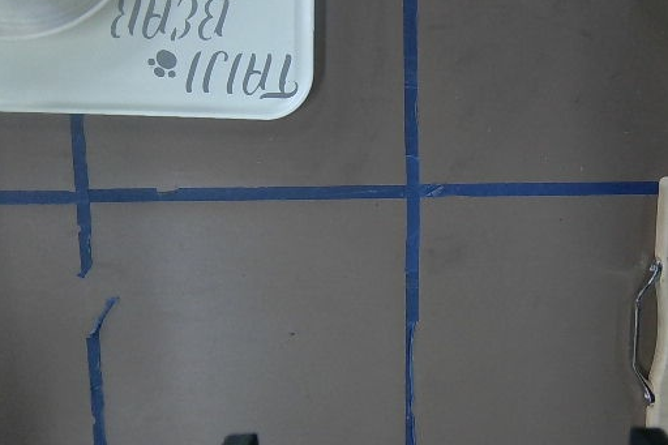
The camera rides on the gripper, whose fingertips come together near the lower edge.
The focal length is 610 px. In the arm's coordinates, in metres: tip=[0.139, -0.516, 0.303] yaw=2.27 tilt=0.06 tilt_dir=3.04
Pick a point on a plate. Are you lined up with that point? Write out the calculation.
Plate: pixel (17, 4)
Where the gripper would land: (396, 273)
Offset right in the picture ≈ -0.264 m
Offset up in the picture ≈ 0.201 m
Picture right, in the arm's axes = (cos(yaw), sin(yaw)) = (cos(2.27), sin(2.27)) = (-0.644, 0.765)
Picture up, in the arm's axes = (-sin(yaw), cos(yaw)) = (-0.765, -0.644)
Move = offset right × picture right + offset up × picture up = -0.264 × (-0.644, 0.765) + 0.201 × (-0.765, -0.644) = (0.016, -0.331) m
New position = tip + move = (0.139, -0.516) + (0.016, -0.331) = (0.155, -0.847) m
Length of the move = √(0.016² + (-0.331)²) = 0.331 m
Lined up (within 0.02 m)? 0.331 ≥ 0.02, so no
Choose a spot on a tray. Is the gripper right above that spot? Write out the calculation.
Tray: pixel (205, 35)
Where the gripper would land: (396, 273)
Offset right in the picture ≈ -0.133 m
Offset up in the picture ≈ 0.177 m
Picture right, in the arm's axes = (cos(yaw), sin(yaw)) = (cos(2.27), sin(2.27)) = (-0.644, 0.765)
Picture up, in the arm's axes = (-sin(yaw), cos(yaw)) = (-0.765, -0.644)
Move = offset right × picture right + offset up × picture up = -0.133 × (-0.644, 0.765) + 0.177 × (-0.765, -0.644) = (-0.050, -0.216) m
New position = tip + move = (0.139, -0.516) + (-0.050, -0.216) = (0.089, -0.732) m
Length of the move = √((-0.050)² + (-0.216)²) = 0.222 m
Lined up (within 0.02 m)? 0.222 ≥ 0.02, so no
